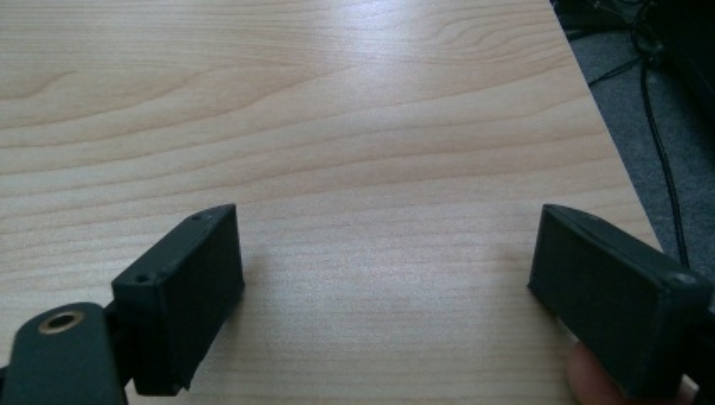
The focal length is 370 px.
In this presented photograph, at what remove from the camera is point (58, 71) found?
141 millimetres

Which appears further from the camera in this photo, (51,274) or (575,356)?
(51,274)

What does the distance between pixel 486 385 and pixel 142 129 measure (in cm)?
13.4

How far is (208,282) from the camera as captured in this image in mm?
72

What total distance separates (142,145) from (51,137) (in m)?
0.033

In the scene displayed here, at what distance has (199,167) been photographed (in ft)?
0.393

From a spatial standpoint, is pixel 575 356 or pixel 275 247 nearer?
pixel 575 356

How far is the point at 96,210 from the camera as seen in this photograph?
112mm

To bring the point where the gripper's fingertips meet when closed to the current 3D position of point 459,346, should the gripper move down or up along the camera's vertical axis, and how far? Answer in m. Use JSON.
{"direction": "down", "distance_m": 0.031}

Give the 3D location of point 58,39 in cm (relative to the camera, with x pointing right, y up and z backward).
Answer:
(-12.3, 6.7, -15.0)

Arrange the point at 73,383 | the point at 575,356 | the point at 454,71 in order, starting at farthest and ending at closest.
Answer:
the point at 454,71 → the point at 575,356 → the point at 73,383

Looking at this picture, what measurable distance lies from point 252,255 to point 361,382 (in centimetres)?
4.5

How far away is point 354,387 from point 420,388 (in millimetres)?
16

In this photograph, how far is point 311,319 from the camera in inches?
3.81

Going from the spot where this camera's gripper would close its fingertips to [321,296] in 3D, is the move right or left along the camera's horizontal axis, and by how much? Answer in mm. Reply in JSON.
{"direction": "left", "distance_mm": 19}

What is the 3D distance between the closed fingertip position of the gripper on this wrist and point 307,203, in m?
0.025

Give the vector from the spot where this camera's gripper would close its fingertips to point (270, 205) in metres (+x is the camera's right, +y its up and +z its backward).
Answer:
(-0.035, 0.006, -0.001)

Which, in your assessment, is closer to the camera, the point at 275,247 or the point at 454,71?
the point at 275,247

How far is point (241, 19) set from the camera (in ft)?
0.514

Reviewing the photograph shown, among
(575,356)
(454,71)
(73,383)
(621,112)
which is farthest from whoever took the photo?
(621,112)

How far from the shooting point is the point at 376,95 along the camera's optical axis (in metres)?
0.135

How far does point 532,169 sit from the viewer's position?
0.393 feet

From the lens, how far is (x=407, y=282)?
0.334 ft

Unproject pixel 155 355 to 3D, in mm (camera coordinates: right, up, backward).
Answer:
(-33, -26, -61)

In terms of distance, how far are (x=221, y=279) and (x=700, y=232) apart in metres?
1.100

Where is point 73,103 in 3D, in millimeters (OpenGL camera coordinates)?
(-104, 36, -133)

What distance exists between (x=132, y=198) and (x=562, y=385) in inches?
5.17
